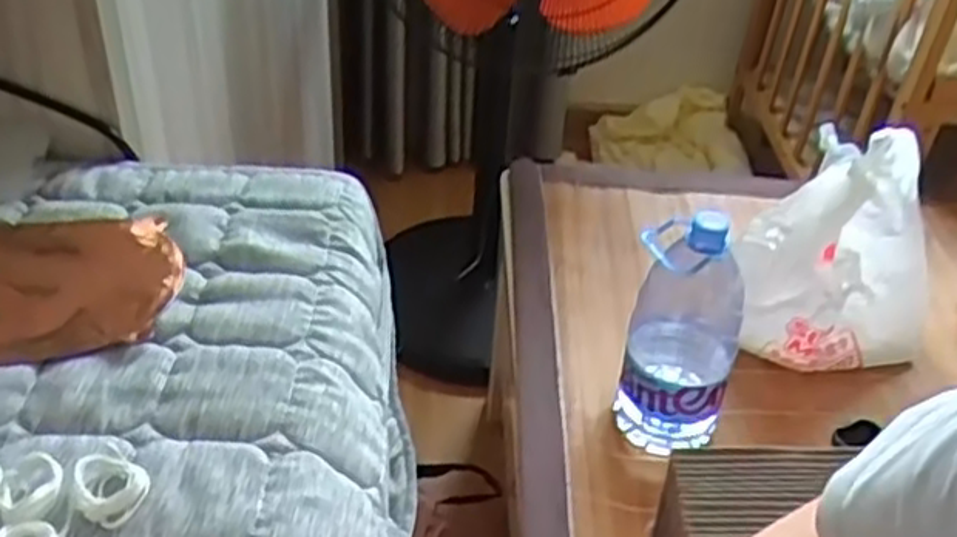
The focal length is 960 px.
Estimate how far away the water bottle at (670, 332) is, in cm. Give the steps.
Edge pixels: (703, 209), (662, 456)
True size ≈ 24.3 cm
Apparent size = √((703 - 662)² + (456 - 209)²) = 250 px
Depth = focal length × true size / apparent size = 960 × 24.3 / 250 = 93.3 cm
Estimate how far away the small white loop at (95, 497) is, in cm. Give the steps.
Edge pixels: (71, 488), (150, 488)
True size ≈ 3.5 cm
Apparent size = 150 - 71 = 79 px
Depth = focal length × true size / apparent size = 960 × 3.5 / 79 = 42.5 cm
